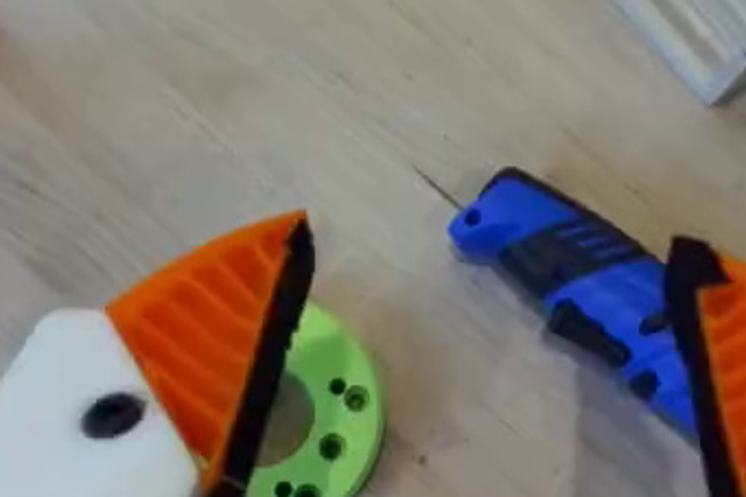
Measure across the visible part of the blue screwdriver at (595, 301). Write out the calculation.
True size ≈ 4.9 cm
Endpoints: (565, 340), (639, 246)
Size in pixels = √((639 − 565)² + (340 − 246)²) = 120 px
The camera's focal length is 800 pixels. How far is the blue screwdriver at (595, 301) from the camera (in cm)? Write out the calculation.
Depth = focal length × true size / size in pixels = 800 × 4.9 / 120 = 32.7 cm
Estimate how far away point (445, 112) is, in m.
0.37
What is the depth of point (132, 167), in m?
0.34
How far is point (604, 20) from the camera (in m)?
0.41
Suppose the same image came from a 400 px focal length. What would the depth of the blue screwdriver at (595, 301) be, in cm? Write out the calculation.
Depth = focal length × true size / size in pixels = 400 × 4.9 / 120 = 16.3 cm
